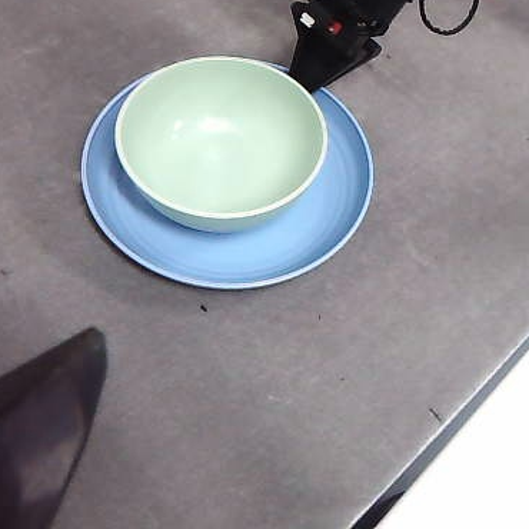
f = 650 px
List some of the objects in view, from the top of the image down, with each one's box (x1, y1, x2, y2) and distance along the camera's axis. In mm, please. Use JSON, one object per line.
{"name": "light green bowl", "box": [114, 57, 327, 233], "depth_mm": 490}
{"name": "blue plate", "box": [81, 79, 373, 289], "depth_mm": 451}

